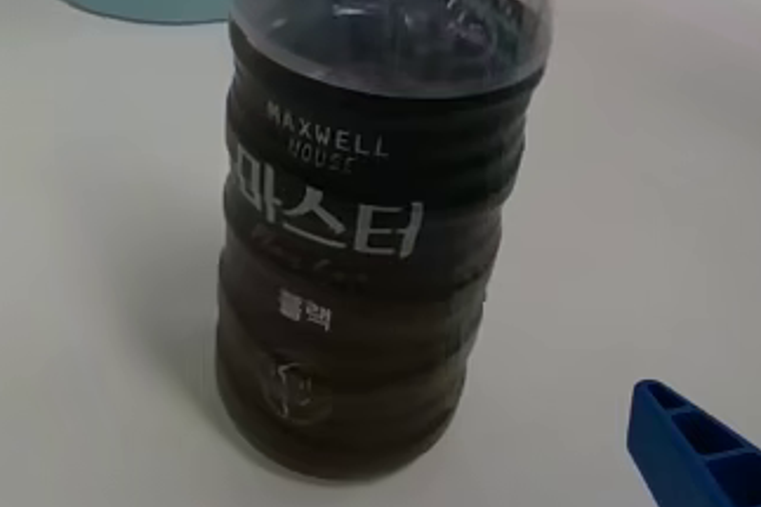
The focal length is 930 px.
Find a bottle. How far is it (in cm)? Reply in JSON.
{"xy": [389, 48], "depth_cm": 17.5}
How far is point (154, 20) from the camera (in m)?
0.455
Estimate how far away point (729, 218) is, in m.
0.352
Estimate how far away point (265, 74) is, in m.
0.187
